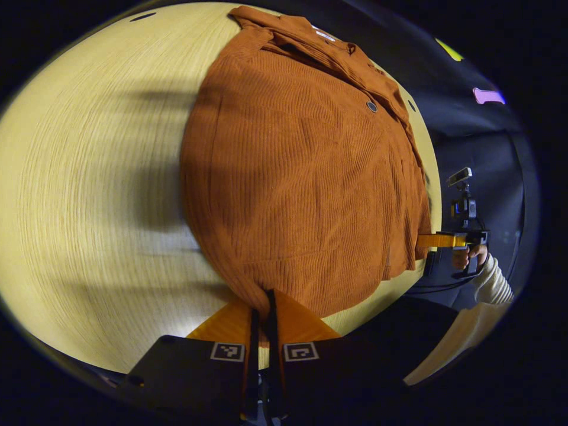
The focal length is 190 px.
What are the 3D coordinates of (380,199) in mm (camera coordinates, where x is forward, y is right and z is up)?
(221, 124, 20)

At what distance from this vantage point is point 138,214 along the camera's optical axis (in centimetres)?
8.8

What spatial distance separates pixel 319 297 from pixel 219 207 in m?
0.134

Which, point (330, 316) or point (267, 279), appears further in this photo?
point (330, 316)

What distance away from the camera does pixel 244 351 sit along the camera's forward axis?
0.184ft

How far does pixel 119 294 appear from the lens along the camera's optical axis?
0.254 ft

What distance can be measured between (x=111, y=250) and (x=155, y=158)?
72 millimetres

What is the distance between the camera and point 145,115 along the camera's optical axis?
83 mm

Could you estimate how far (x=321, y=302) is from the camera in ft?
0.553

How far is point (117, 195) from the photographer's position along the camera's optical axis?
0.261ft

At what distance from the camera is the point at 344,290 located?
18.7cm

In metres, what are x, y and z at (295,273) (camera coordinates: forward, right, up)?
(0.140, 0.010, -0.053)

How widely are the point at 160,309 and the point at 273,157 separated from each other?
14.6 centimetres

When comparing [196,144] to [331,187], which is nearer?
[196,144]

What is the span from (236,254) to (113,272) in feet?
0.285

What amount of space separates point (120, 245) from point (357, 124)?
259 mm

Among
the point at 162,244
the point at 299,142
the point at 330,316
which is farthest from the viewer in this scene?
the point at 330,316

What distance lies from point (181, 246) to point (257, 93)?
13.6cm

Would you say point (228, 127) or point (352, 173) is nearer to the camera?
point (228, 127)

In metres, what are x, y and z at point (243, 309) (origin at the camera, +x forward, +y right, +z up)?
(0.101, -0.024, -0.068)

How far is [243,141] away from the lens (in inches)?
4.52

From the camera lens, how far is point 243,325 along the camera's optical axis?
0.272ft

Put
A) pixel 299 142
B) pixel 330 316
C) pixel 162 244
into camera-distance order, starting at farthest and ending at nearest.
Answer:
pixel 330 316
pixel 299 142
pixel 162 244
